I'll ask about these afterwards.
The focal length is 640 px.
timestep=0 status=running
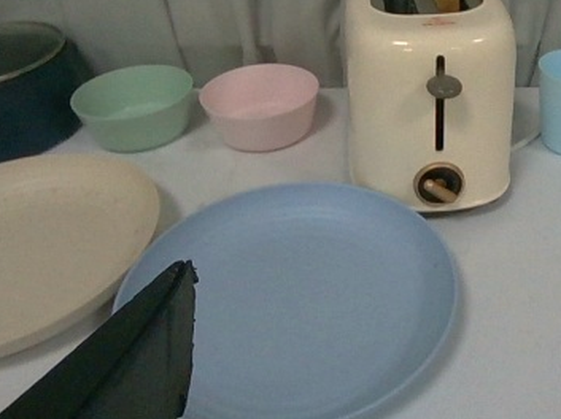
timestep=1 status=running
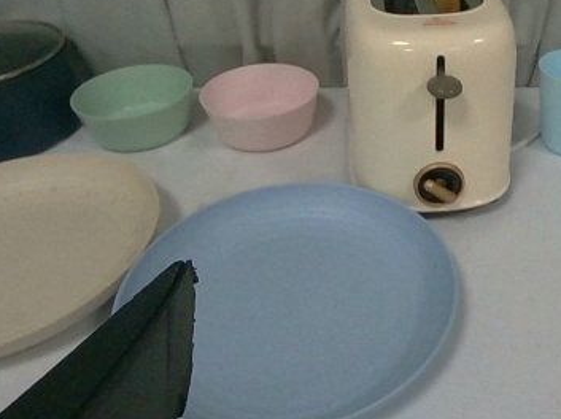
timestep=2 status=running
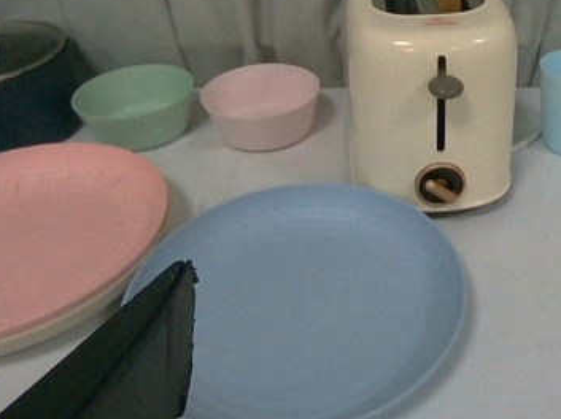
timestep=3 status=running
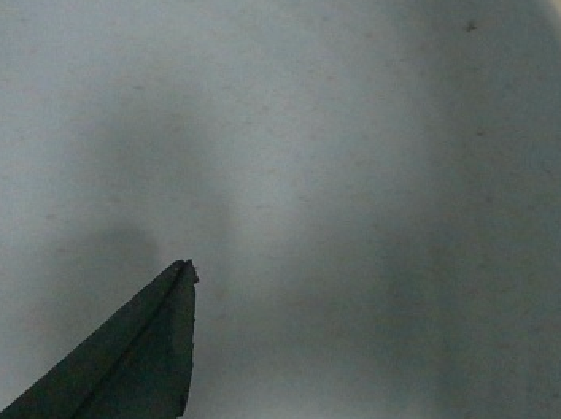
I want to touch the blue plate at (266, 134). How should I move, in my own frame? Left: 1.1 inches / up: 0.5 inches / forward: 0.8 inches
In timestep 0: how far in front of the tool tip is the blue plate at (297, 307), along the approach Approx. 9.2 inches
